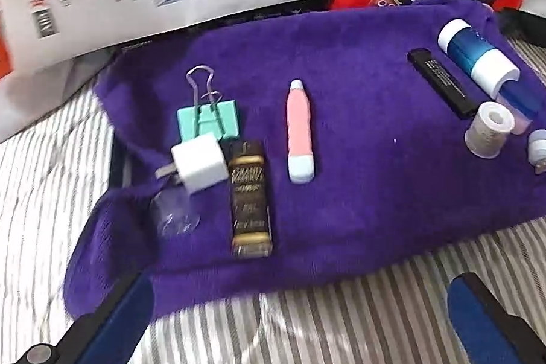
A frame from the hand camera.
Estimate the white charger cube located at [200, 166]'s real width, not how big it looks in the image. No need to be exact. Reply in plain English.
Approximately 30 millimeters.
